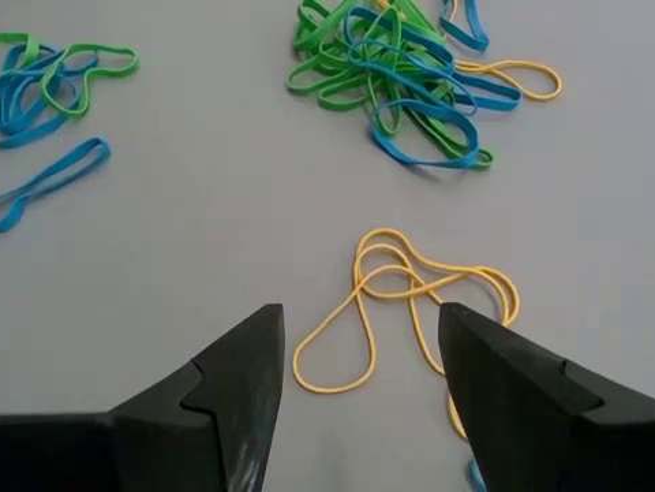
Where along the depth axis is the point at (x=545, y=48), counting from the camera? Roughly 11.7 in from the viewpoint.
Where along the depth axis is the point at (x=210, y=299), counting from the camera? Roughly 8.7 in from the viewpoint.
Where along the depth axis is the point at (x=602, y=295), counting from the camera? Roughly 8.8 in from the viewpoint.
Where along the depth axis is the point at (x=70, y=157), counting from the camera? Roughly 10.0 in from the viewpoint.
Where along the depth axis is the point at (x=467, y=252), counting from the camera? Roughly 9.2 in from the viewpoint.
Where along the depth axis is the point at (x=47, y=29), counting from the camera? Roughly 12.0 in from the viewpoint.
